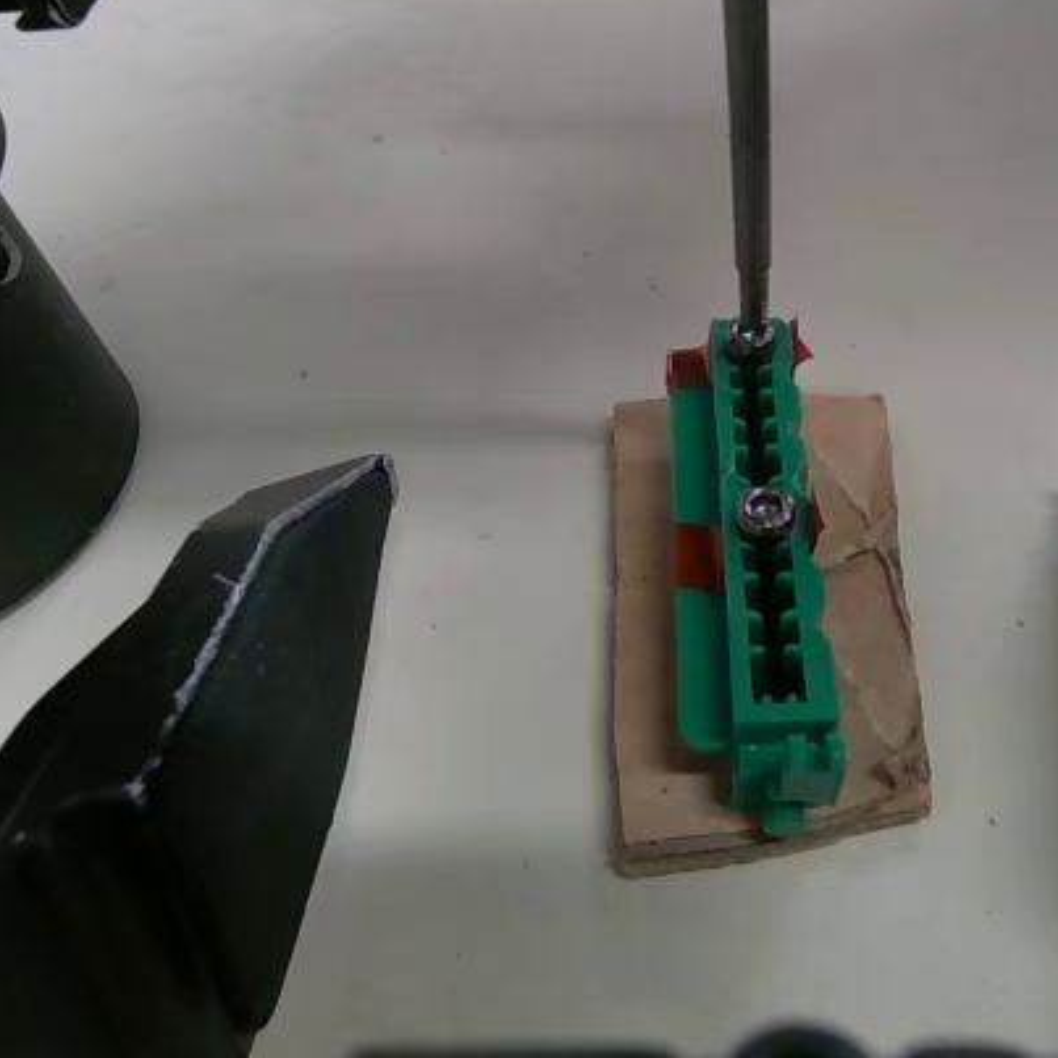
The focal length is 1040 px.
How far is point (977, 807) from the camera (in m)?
0.090
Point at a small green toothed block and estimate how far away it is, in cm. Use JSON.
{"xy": [757, 665], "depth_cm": 8.6}
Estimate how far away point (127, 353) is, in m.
0.130
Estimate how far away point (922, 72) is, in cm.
16.2
